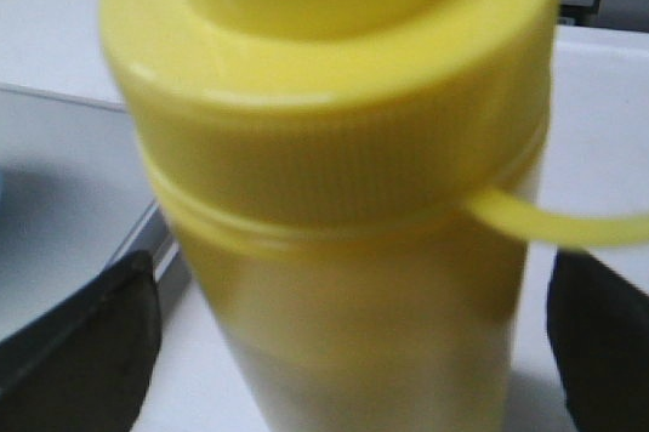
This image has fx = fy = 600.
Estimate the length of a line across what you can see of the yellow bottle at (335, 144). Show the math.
Actual size ≈ 5.7 cm
Edge pixels: (140, 144), (541, 144)
Size in the image = 541 − 140 = 401 px
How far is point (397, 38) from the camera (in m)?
0.07
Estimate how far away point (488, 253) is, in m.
0.09
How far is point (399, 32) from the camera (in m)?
0.07
